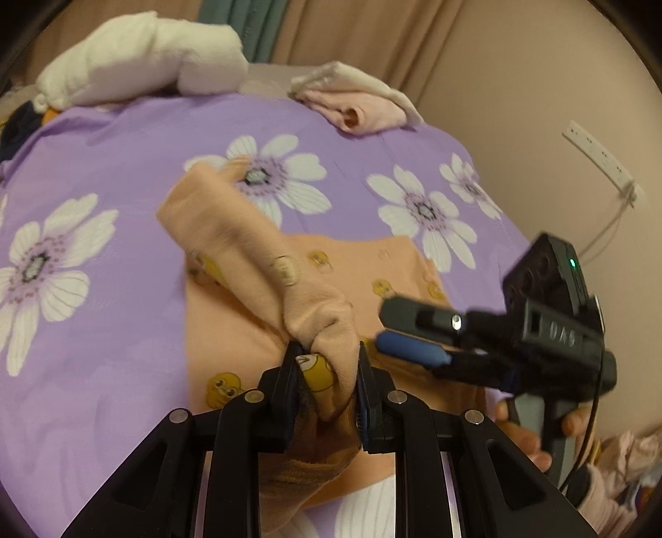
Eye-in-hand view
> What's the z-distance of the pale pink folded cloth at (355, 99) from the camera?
It's about 425 millimetres away.
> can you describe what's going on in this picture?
a black gripper is holding part of a peach piece of fabric with little yellow cartoon prints, over a bed with a flowery purple sheet. on the right, a hand holds another black handheld device near the fabric. there's more folded or bundled fabric at the far end of the bed and a beige wall to the right.
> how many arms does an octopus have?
eight arms
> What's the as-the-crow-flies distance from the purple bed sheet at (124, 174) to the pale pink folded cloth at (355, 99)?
That's roughly 451 millimetres.
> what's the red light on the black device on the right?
the small light on that device is actually green, not red.
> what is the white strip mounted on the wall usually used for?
plugging in electrical devices
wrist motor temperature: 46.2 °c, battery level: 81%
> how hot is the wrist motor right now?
the wrist motor is at 46.2 °c.
